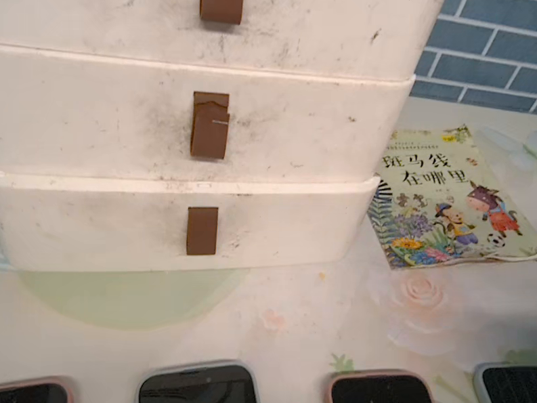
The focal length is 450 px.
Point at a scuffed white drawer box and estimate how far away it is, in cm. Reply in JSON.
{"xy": [68, 112], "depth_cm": 25.5}
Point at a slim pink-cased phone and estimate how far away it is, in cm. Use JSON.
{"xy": [40, 380], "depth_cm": 26.2}
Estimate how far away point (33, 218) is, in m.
0.285
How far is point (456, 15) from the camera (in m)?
0.580
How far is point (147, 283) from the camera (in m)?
0.326
